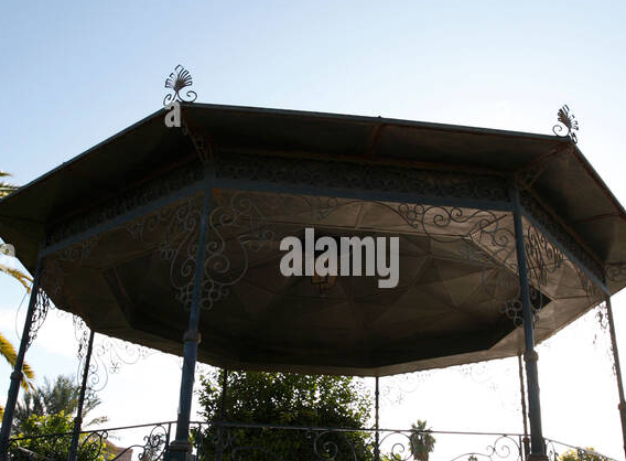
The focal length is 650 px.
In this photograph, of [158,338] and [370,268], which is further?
[158,338]

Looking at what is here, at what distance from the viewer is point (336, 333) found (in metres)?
11.8

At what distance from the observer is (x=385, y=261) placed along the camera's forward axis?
9352 millimetres

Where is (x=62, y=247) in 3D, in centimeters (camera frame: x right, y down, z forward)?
(-313, 25, 837)

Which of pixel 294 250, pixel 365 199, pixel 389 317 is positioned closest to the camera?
pixel 365 199

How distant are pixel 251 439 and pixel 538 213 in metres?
7.42

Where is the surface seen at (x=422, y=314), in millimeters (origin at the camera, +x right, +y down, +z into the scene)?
(1895, 1471, 11060)

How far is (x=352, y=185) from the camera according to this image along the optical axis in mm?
7134

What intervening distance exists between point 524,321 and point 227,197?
3534 millimetres

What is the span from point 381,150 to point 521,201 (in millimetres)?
1738

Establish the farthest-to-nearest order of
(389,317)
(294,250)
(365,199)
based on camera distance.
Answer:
1. (389,317)
2. (294,250)
3. (365,199)

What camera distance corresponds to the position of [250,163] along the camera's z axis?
716 cm

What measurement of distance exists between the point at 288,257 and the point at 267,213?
1765 mm

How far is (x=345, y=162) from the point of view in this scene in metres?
7.23

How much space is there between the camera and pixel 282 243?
9164mm

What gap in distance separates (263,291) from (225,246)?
5.52 ft

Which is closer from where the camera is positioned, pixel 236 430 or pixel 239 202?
pixel 239 202

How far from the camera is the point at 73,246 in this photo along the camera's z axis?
8.36 meters

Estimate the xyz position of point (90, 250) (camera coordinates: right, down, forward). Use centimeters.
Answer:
(-288, 30, 868)

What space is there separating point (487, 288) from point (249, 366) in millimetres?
4828

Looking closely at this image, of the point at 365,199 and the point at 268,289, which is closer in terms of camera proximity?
the point at 365,199

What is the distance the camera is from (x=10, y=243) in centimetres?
932

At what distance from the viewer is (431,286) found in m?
10.2
